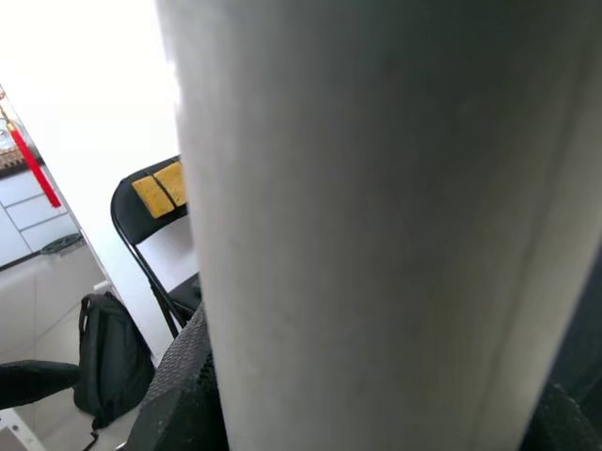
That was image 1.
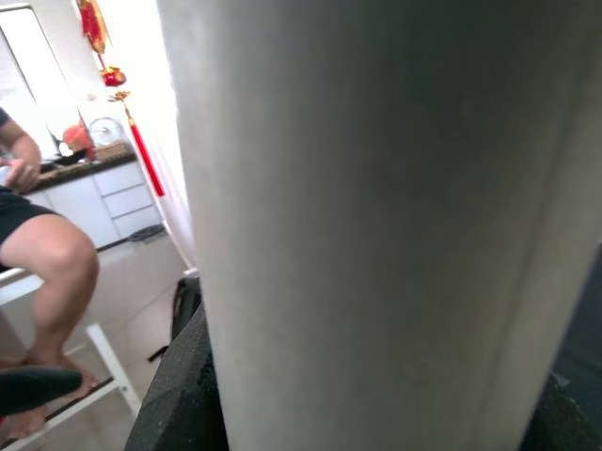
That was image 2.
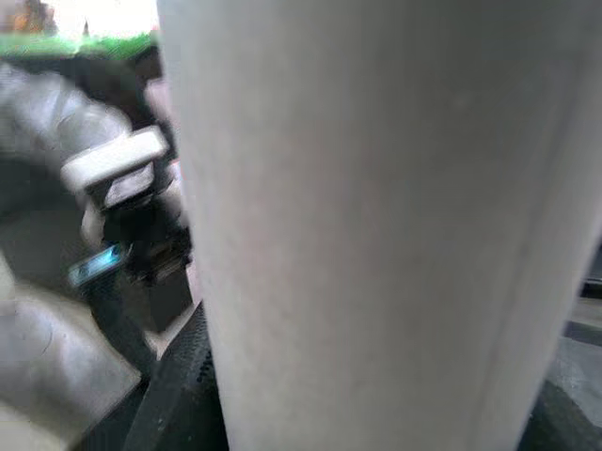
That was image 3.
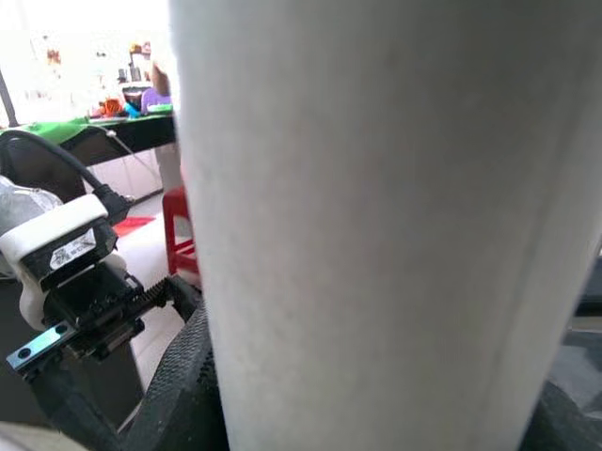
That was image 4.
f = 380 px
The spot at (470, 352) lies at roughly 5 centimetres from the camera.
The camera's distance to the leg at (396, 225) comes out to 4 centimetres.
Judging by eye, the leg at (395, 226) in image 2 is 4 centimetres from the camera.
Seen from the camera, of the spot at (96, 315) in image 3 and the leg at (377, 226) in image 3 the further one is the spot at (96, 315) in image 3.
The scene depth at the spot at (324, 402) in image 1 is 5 centimetres.
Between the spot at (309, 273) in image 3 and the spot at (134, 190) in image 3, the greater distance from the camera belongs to the spot at (134, 190) in image 3.
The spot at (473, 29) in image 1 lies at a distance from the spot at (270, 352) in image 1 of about 5 centimetres.
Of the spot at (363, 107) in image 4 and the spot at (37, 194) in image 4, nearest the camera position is the spot at (363, 107) in image 4.
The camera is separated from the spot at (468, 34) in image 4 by 4 centimetres.
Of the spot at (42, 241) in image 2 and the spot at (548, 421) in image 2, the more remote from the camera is the spot at (42, 241) in image 2.
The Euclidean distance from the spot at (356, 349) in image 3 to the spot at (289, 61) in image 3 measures 4 centimetres.
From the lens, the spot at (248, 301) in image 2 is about 5 centimetres away.
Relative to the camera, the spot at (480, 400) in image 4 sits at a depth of 6 centimetres.
